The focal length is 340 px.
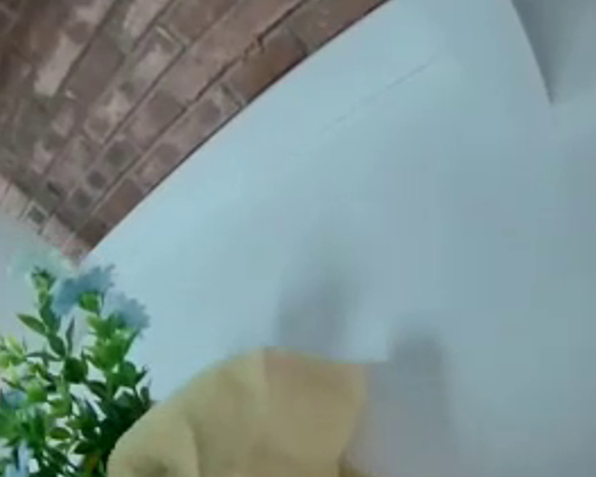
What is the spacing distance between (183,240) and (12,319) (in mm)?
341

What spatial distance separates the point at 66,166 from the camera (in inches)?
22.34

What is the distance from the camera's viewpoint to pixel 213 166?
51.3cm

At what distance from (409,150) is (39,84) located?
558 mm

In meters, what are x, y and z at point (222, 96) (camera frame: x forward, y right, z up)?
(0.529, -0.101, 0.220)

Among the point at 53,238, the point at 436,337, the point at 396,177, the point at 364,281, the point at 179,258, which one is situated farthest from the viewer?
the point at 53,238

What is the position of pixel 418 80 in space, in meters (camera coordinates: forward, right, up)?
(0.425, 0.146, 0.182)

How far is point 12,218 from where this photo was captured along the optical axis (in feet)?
1.749

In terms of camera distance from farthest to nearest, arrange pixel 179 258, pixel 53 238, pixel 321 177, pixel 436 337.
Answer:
pixel 53 238 > pixel 179 258 > pixel 321 177 > pixel 436 337

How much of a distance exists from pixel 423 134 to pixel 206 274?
281mm

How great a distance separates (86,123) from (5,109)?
0.170 meters

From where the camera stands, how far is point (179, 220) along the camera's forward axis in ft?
1.843

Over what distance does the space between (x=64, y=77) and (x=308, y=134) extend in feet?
1.293

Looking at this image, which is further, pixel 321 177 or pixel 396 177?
pixel 321 177

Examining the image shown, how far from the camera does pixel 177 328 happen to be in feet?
1.251

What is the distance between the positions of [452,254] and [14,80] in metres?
0.669

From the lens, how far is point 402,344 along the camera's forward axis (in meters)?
0.231

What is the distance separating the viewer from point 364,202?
0.343 m

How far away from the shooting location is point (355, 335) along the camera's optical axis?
0.827 feet

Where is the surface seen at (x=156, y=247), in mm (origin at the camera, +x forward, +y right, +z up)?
(593, -249, -8)

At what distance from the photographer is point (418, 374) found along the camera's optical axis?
8.38 inches

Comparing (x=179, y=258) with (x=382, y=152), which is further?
(x=179, y=258)

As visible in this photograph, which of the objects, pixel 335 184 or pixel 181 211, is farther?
pixel 181 211
